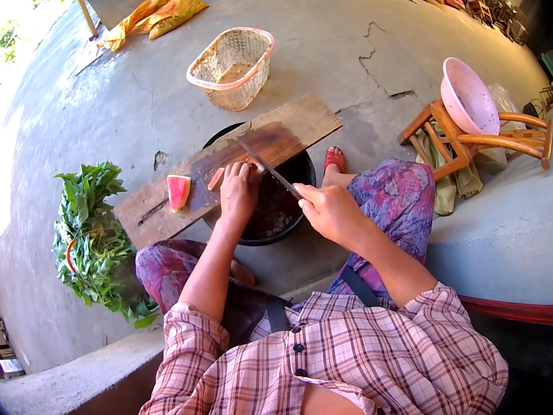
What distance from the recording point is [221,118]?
37.95 inches

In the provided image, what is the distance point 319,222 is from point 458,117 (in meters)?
0.725

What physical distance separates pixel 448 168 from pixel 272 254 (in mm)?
811

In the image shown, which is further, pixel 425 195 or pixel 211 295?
pixel 425 195

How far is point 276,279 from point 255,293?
0.382 m

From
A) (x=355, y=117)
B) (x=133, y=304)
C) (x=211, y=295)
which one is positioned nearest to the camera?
(x=211, y=295)

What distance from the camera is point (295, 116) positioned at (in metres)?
0.521

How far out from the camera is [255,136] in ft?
1.681

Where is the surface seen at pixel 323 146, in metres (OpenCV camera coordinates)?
(0.212, -0.268, 0.939)

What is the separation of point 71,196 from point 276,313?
0.774 meters

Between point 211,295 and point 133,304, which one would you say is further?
point 133,304

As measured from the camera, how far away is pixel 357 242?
0.303 m

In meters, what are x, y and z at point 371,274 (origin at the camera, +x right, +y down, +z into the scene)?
(0.203, 0.144, 0.429)

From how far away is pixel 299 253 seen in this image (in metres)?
0.836

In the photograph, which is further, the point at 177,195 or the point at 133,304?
the point at 133,304

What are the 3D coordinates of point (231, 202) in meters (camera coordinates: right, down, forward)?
(-0.087, -0.010, 0.419)

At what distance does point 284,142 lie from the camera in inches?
20.09

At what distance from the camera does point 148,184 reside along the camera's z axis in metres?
0.493

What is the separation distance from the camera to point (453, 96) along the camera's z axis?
0.508m

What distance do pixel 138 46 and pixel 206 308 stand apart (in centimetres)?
193.2

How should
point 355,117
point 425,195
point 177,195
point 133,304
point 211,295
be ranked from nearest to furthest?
1. point 211,295
2. point 425,195
3. point 177,195
4. point 133,304
5. point 355,117

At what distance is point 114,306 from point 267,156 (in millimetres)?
687

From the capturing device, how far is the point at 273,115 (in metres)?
0.524
